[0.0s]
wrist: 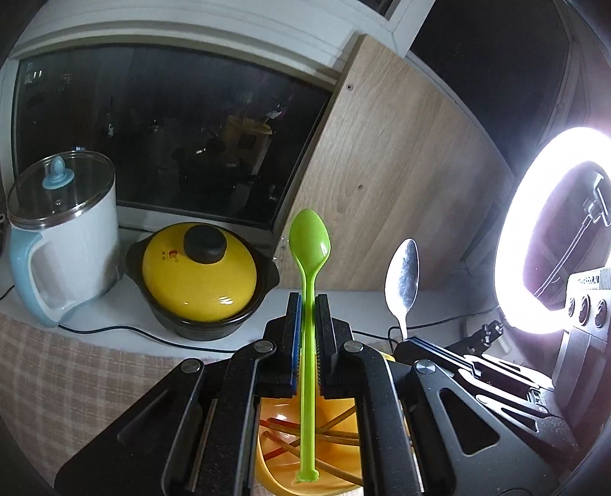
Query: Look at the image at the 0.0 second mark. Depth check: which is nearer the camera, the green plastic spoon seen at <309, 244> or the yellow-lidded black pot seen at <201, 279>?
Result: the green plastic spoon
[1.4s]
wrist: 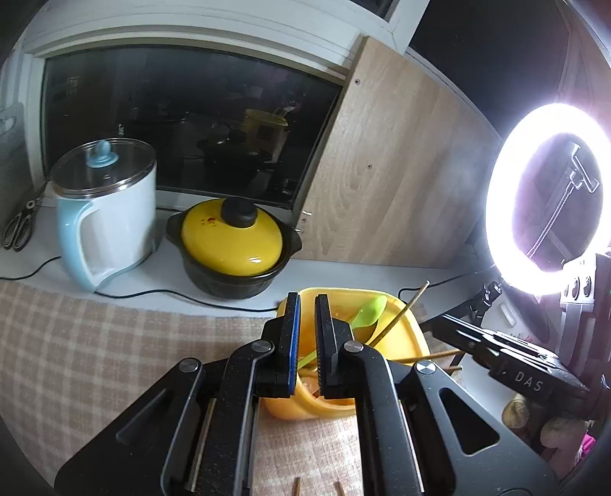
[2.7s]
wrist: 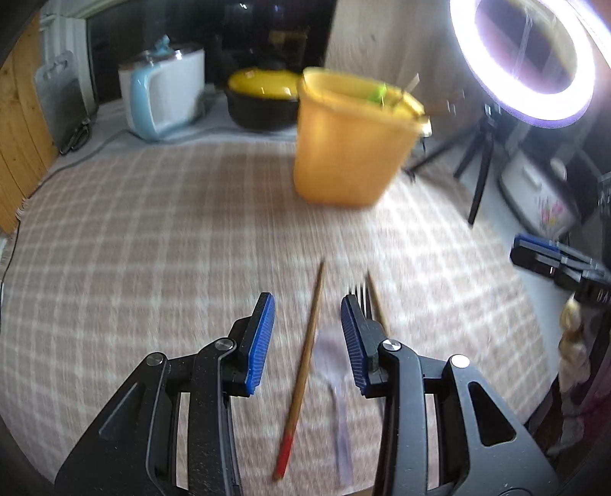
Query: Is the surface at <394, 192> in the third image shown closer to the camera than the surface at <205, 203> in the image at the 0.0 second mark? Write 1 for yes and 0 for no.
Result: 1
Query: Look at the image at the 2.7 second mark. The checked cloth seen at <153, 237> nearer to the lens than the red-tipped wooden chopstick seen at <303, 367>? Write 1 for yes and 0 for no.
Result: 0
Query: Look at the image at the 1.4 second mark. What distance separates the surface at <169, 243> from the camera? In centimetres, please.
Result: about 35.2 cm
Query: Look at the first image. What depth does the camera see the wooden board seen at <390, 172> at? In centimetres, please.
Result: about 33.5 cm
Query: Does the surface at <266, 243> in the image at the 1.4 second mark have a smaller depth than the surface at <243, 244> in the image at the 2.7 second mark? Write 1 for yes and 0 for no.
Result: 0
